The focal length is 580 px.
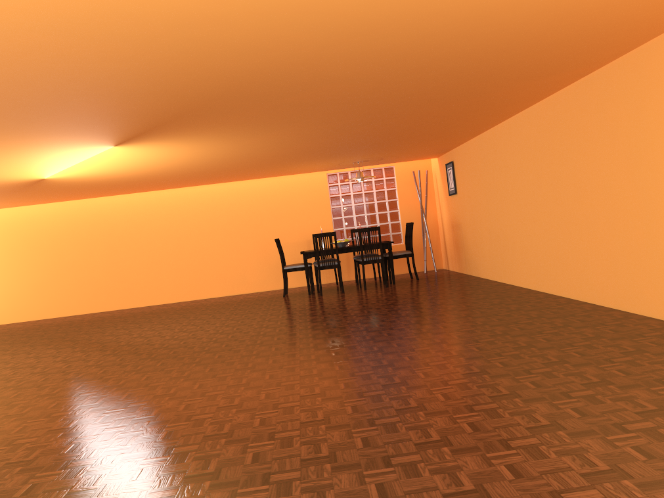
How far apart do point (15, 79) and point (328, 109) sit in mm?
2161

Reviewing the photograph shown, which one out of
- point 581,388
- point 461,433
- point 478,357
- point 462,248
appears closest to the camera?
point 461,433

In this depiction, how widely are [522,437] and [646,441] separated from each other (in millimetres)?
393

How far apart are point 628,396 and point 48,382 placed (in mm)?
3634

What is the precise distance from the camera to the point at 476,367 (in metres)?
3.10

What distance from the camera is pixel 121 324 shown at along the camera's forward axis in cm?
699

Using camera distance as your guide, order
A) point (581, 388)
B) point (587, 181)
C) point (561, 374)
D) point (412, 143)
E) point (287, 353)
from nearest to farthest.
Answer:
point (581, 388)
point (561, 374)
point (287, 353)
point (587, 181)
point (412, 143)

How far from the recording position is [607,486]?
1656mm

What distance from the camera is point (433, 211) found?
9.25 meters

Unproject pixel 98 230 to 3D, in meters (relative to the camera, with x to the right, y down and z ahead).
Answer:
(-3.60, -0.28, 8.96)

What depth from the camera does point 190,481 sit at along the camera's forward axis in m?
2.04

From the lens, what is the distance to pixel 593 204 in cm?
439

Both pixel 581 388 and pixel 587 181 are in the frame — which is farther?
pixel 587 181

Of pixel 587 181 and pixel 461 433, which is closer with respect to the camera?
pixel 461 433

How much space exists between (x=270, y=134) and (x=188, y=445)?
127 inches

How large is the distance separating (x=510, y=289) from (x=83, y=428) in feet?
14.4

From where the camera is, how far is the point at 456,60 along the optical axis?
3.40 m

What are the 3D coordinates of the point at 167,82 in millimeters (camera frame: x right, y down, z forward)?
(-886, -895, 3131)

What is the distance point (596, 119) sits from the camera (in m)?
4.19

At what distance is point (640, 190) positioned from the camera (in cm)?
378

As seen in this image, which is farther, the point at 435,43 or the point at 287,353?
the point at 287,353

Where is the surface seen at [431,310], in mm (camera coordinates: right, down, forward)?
(895, 550, 5219)

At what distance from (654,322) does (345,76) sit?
2.46 metres
